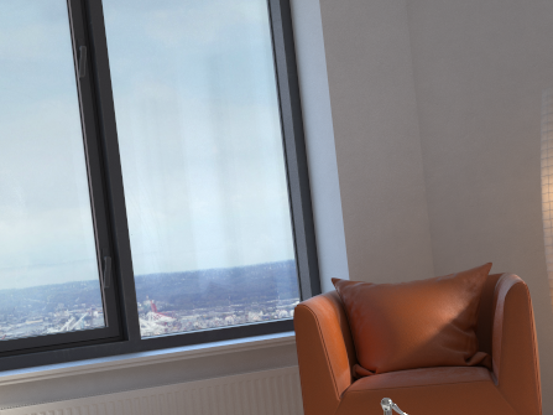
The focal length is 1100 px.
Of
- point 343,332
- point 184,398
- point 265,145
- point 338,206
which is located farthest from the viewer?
point 265,145

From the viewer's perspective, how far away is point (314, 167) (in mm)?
5419

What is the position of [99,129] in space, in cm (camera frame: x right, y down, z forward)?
(-84, -37, 523)

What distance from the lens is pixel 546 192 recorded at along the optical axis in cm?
466

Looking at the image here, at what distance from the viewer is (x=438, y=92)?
5.32m

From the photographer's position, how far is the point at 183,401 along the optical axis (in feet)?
16.0

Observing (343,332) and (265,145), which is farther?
(265,145)

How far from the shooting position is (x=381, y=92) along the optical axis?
5.29 m

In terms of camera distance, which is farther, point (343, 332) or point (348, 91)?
point (348, 91)

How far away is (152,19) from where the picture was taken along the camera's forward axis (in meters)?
5.40

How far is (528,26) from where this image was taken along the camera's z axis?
5.15 meters

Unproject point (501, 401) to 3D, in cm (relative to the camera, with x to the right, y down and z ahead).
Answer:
(82, 71, 397)

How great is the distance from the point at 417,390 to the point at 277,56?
217cm

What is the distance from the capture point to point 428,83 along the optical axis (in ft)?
17.5

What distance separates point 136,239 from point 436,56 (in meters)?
1.67

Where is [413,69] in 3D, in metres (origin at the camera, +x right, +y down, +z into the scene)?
(0.65, -0.65, 5.36)

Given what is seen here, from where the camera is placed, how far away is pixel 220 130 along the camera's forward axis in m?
5.48

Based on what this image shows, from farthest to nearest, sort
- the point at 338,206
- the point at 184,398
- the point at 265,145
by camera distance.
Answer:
the point at 265,145 → the point at 338,206 → the point at 184,398

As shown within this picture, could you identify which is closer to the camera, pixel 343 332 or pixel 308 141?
pixel 343 332

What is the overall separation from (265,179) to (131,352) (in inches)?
44.2

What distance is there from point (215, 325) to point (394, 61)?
153 centimetres

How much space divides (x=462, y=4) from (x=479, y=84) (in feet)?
1.26

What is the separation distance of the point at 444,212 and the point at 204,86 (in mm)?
1325
